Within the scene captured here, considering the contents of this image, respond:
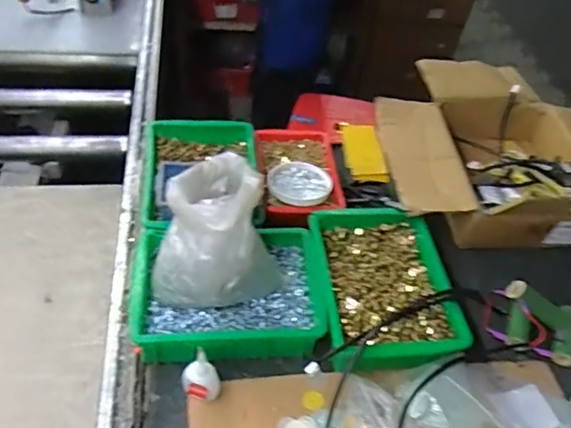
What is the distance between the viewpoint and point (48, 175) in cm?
125.3

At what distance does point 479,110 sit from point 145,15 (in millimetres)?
876

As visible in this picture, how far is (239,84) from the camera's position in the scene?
2175mm

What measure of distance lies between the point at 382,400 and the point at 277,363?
0.512ft

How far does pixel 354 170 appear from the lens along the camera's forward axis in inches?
38.66

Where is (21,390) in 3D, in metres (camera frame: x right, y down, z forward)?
(-0.331, 0.221, 0.666)

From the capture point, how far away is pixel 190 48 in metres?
2.080

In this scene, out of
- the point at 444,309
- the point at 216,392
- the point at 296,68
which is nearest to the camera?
the point at 216,392

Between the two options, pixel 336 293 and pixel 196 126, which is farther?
pixel 196 126

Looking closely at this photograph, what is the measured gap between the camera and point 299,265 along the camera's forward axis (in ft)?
2.502

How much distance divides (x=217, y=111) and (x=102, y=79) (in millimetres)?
948

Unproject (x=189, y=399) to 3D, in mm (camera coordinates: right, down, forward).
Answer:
(-116, 225, 644)

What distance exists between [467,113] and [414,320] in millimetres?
457

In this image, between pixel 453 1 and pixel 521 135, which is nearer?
pixel 521 135

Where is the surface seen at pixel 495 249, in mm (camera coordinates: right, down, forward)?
(352, 59, 889)

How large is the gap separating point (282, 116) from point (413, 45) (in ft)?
2.586

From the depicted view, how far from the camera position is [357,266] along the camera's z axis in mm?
775

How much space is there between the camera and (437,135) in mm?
910

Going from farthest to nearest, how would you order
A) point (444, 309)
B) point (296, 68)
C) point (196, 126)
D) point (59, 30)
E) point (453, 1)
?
point (453, 1) > point (296, 68) > point (59, 30) > point (196, 126) > point (444, 309)

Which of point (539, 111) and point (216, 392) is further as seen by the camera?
point (539, 111)

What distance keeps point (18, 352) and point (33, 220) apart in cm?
21.8

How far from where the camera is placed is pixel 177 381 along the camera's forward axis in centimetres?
65.7

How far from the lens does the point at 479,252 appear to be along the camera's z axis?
0.889 metres
